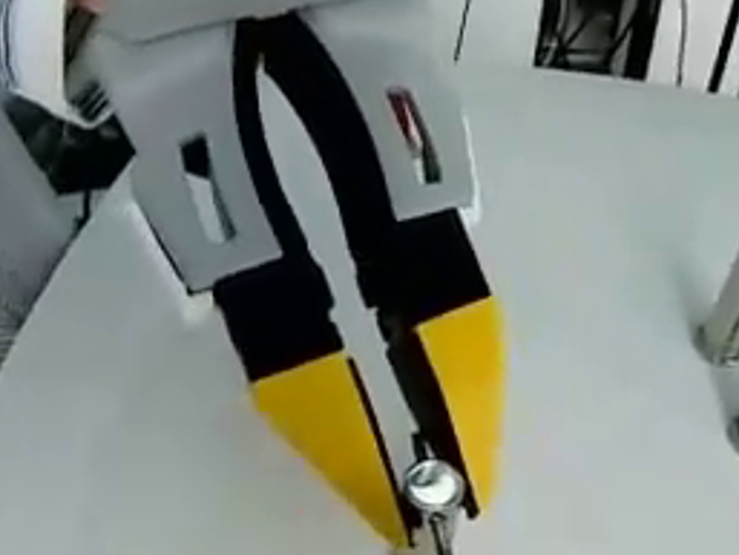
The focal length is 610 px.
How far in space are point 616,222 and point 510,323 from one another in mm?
115

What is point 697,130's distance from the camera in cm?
44.5

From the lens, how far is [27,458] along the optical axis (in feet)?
0.656

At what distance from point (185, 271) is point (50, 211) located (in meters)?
0.240

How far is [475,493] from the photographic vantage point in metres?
0.129

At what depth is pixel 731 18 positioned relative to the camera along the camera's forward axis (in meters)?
1.484

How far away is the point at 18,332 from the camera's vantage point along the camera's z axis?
0.917 ft

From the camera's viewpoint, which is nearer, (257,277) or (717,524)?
(257,277)

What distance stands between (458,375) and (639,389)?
0.135m

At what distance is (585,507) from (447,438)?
0.088 meters

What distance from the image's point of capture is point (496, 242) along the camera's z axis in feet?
1.005

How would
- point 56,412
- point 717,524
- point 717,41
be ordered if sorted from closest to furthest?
point 717,524 < point 56,412 < point 717,41

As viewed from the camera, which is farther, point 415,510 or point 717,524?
point 717,524

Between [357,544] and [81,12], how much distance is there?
0.192m

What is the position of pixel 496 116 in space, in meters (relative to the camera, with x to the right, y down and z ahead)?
(0.092, -0.121, 0.436)

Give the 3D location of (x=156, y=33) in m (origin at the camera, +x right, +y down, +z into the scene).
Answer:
(-0.049, -0.055, 0.124)

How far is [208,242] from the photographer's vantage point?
123 mm

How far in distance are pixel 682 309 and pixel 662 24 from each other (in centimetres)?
192.0

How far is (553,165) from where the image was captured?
37.7cm

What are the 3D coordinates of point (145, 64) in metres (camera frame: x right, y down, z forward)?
(-0.052, -0.049, 0.127)

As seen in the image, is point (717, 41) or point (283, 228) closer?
point (283, 228)

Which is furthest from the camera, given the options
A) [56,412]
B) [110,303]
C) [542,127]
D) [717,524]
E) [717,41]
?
[717,41]

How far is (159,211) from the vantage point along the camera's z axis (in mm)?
124
